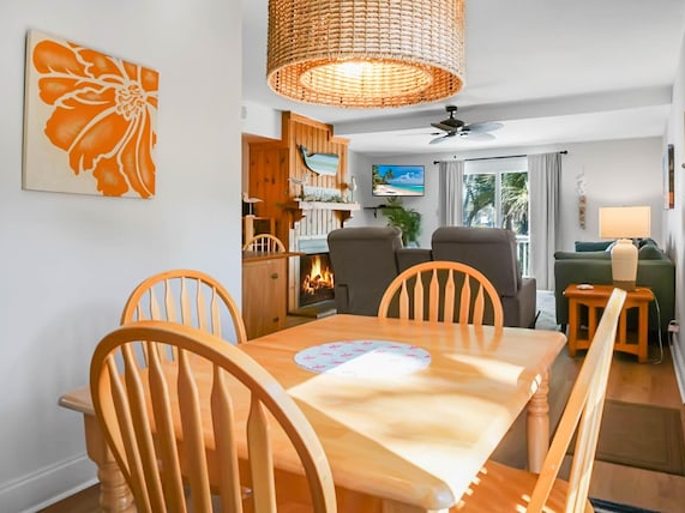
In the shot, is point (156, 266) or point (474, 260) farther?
point (474, 260)

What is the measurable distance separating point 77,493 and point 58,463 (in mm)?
144

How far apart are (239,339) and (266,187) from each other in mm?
4970

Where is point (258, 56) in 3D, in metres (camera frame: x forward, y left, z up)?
(4.44, 0.70, 1.66)

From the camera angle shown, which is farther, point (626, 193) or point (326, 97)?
point (626, 193)

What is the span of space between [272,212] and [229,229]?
3816 mm

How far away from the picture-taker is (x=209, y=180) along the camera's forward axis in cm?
270

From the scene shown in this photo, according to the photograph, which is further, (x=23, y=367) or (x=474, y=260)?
(x=474, y=260)

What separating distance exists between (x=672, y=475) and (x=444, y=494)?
6.42 ft

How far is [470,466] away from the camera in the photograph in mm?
803

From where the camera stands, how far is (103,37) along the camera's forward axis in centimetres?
219

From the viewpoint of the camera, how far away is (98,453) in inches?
45.3

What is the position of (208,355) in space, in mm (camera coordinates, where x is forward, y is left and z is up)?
(683, 171, -126)

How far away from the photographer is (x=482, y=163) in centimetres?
855

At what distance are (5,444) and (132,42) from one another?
1.66 metres

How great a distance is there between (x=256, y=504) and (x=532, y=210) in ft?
26.5

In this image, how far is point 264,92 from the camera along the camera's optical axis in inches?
217

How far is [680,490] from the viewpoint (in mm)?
2025

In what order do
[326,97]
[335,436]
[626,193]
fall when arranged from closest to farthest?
[335,436] < [326,97] < [626,193]

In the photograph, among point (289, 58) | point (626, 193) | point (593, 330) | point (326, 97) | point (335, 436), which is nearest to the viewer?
point (335, 436)

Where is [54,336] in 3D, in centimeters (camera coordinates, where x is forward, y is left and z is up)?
(206, 110, -31)

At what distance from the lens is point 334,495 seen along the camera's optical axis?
0.67 m

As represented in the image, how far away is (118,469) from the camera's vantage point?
45.1 inches
